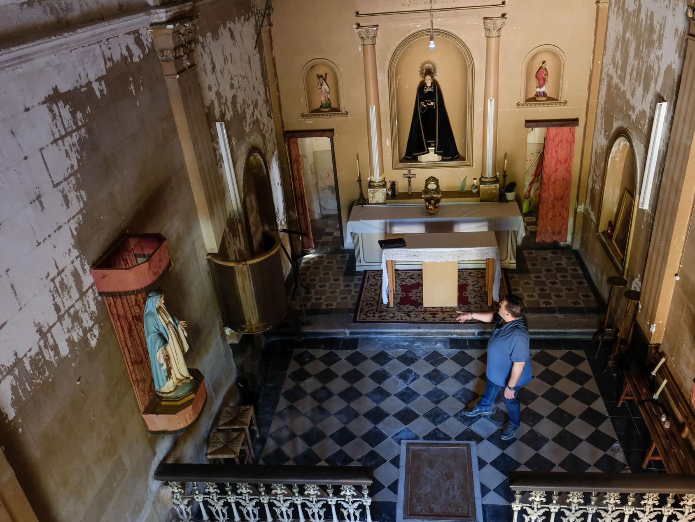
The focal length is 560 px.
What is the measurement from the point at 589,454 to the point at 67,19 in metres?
6.53

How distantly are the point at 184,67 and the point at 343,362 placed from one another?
444 cm

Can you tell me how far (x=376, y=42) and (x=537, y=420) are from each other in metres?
6.58

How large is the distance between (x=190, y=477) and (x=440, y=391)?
3543mm

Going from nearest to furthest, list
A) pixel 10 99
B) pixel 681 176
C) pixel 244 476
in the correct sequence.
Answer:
1. pixel 10 99
2. pixel 244 476
3. pixel 681 176

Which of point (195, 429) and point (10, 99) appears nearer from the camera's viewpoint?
point (10, 99)

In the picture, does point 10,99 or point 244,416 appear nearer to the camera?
point 10,99

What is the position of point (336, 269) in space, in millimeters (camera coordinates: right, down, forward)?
(-200, 159, 10441)

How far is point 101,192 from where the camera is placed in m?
4.52

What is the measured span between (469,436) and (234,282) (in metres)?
3.28

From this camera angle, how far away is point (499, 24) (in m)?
9.07

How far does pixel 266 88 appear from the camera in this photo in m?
9.52

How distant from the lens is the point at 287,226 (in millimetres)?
10695

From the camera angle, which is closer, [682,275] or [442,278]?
[682,275]

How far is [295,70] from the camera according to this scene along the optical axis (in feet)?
32.4

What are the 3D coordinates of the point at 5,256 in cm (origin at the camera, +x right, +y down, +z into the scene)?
(-209, -3, 348)

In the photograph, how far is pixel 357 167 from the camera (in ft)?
34.4

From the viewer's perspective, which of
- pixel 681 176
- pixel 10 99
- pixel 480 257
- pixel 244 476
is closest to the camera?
pixel 10 99

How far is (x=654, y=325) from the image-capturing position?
6238mm

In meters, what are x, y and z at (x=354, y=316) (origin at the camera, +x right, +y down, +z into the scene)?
(0.11, 0.88, 8.85)

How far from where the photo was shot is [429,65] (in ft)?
32.7

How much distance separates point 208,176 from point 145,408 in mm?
2771

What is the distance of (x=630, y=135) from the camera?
24.5ft
